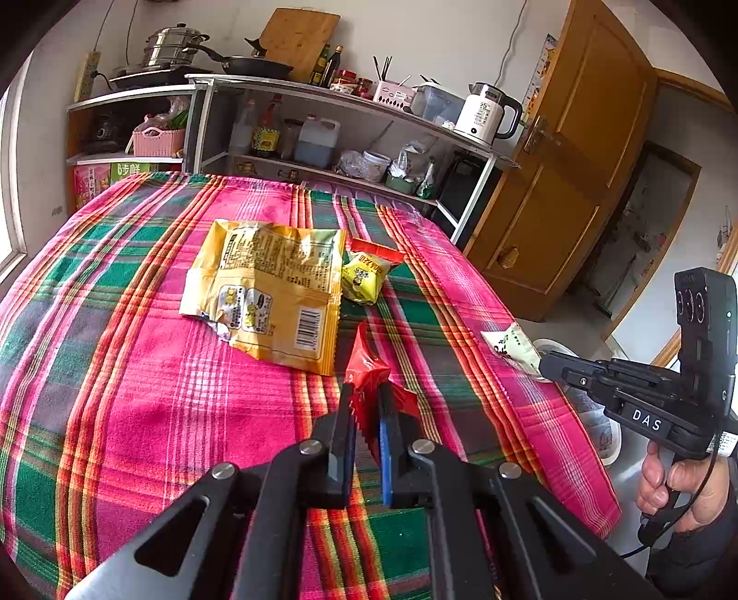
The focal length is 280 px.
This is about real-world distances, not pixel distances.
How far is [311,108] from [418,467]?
4.323ft

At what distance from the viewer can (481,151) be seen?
82.2cm

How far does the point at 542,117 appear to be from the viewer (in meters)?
0.744

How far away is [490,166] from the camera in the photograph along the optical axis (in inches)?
33.09

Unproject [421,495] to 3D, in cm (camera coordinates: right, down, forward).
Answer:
(1.4, 4.3, 5.8)

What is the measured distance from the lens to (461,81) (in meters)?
0.935

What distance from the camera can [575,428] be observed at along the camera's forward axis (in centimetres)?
21.3

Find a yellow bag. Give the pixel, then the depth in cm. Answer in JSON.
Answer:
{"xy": [272, 291], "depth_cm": 18.3}

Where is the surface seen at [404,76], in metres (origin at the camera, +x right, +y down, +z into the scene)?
(0.157, -0.946, 0.808)

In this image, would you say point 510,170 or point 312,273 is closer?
point 312,273

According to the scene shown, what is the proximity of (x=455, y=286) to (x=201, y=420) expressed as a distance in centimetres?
30.2

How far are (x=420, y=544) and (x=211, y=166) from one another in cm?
121.9

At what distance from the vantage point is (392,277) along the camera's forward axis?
0.306m

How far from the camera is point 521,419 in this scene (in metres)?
0.202

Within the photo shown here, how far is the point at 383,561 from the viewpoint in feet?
0.331

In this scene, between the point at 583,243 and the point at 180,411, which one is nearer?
the point at 180,411

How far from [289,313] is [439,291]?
0.616 feet

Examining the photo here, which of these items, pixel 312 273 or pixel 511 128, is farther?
pixel 511 128
